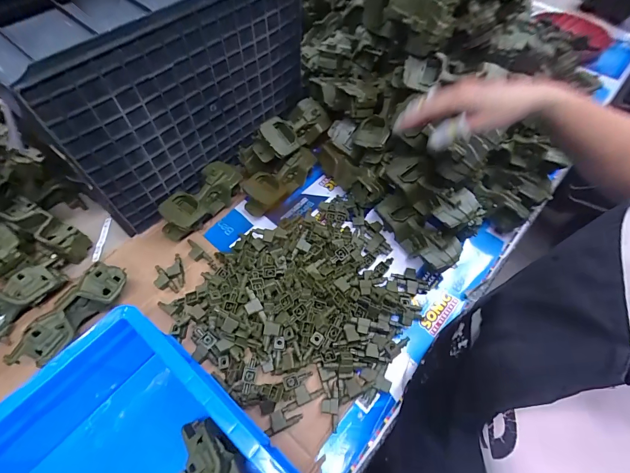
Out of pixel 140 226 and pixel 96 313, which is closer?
pixel 96 313

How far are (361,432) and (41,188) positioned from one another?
0.741m

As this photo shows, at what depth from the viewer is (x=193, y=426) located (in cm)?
44.3

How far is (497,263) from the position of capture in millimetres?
620

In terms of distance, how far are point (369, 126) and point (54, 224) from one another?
24.02 inches

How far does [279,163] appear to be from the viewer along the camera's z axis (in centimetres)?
67.5

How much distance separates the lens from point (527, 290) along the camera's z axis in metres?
0.240

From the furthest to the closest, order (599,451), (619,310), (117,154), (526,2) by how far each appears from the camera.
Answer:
(526,2)
(117,154)
(619,310)
(599,451)

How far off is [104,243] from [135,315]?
297mm

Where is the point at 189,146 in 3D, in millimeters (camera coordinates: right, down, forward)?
(-234, -167, 602)

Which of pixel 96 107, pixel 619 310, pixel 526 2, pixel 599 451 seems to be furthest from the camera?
pixel 526 2

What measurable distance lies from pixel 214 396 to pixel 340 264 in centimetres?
29.8

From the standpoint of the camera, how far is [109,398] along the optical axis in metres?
0.482

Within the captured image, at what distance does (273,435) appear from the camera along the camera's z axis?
467mm

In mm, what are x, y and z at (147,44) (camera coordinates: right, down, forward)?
(-231, -264, 444)

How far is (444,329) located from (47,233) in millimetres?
723

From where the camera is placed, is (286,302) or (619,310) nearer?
(619,310)

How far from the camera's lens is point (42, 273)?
0.536 metres

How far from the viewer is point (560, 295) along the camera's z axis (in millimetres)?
215

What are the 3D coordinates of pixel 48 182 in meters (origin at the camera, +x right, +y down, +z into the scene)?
(-0.524, -0.106, 0.634)

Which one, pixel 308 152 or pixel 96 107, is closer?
pixel 96 107

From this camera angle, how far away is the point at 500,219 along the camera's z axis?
0.607m

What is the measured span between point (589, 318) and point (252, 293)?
0.418 metres
